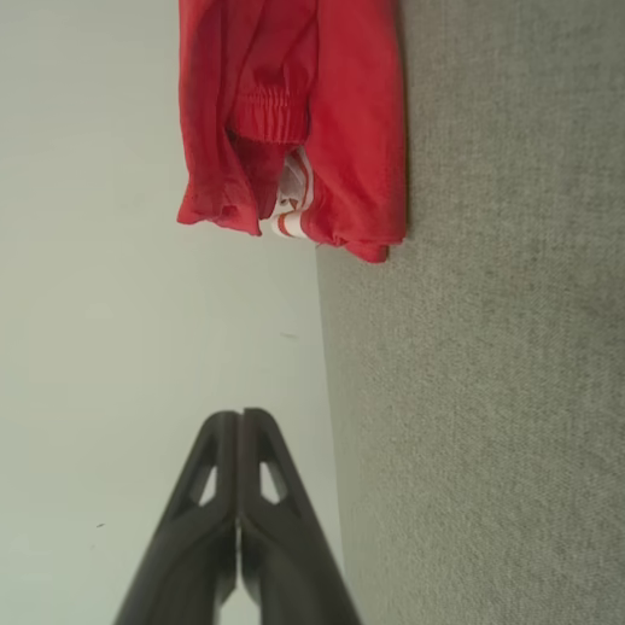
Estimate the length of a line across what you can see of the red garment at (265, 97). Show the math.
Real size ≈ 7.2 cm
Edge pixels: (180, 97), (402, 97)
Apparent size = 402 - 180 = 222 px
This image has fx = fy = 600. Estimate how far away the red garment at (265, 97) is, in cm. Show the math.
Distance = focal length · real size / apparent size = 600 · 7.2 / 222 = 19.5 cm
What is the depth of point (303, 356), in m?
0.595
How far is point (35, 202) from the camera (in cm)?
48.4
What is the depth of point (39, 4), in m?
0.424
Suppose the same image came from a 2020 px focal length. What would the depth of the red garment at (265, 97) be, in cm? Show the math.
Distance = focal length · real size / apparent size = 2020 · 7.2 / 222 = 65.5 cm
